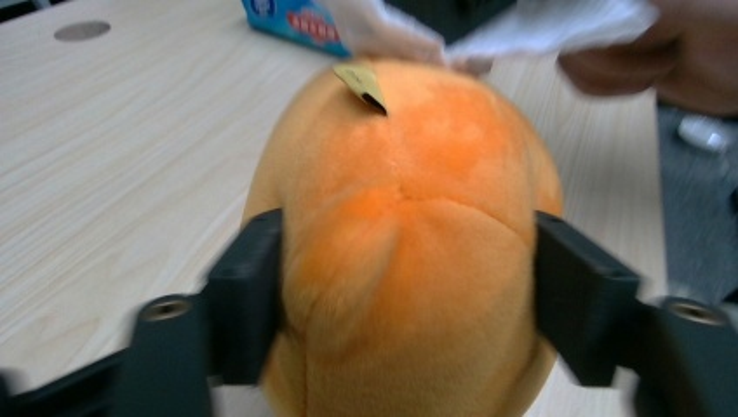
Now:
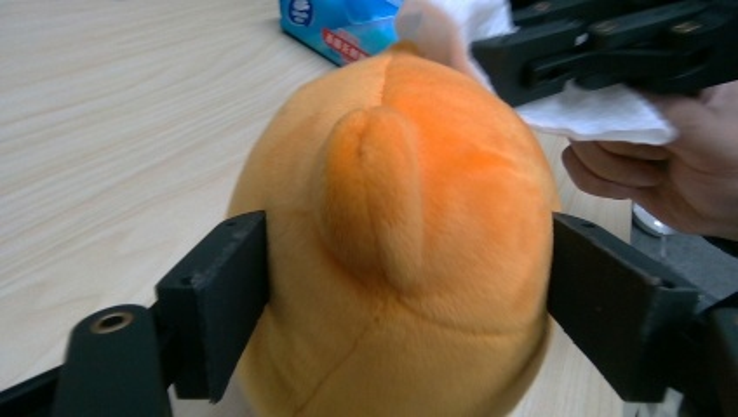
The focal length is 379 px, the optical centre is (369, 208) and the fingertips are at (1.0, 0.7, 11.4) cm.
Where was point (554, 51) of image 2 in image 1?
out of view
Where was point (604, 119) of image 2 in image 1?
[568, 24]
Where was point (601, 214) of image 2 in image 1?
[621, 129]
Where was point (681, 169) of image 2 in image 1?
[694, 43]
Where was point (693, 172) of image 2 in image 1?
[709, 43]
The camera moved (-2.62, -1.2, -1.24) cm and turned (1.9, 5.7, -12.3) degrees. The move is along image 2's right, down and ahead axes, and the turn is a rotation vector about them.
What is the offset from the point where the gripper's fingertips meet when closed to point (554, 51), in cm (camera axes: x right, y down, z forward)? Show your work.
Same point in image 1: out of view, so can't triangulate
Depth by eye ≈ 12.0 cm
Right of the camera = (x - centre x) * depth / focal length = (554 - 369) * 12.0 / 379 = 5.9 cm
Down from the camera = (y - centre y) * depth / focal length = (51 - 208) * 12.0 / 379 = -5.0 cm
Offset = (right, down, depth) - fingertips = (5.9, -5.0, 12.0) - (1.0, 0.7, 11.4) = (4.9, -5.7, 0.6) cm
Between the fingers? no
